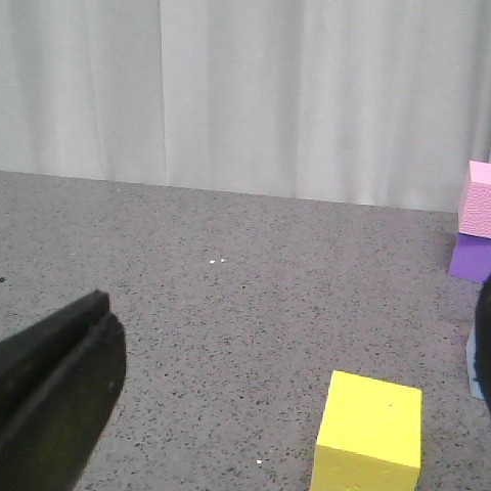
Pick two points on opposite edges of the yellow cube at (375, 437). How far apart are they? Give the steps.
Real size ≈ 5.9 cm
Edge pixels: (320, 430), (421, 443)
Apparent size = sqrt((421 - 320)^2 + (443 - 430)^2) = 102 px
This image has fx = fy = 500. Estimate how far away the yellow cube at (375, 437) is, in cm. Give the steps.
Distance = focal length * real size / apparent size = 500 * 5.9 / 102 = 28.9 cm
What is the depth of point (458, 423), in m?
0.387
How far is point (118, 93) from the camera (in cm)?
66.0
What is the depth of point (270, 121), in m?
0.671
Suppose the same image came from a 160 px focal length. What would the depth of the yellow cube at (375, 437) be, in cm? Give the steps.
Distance = focal length * real size / apparent size = 160 * 5.9 / 102 = 9.3 cm
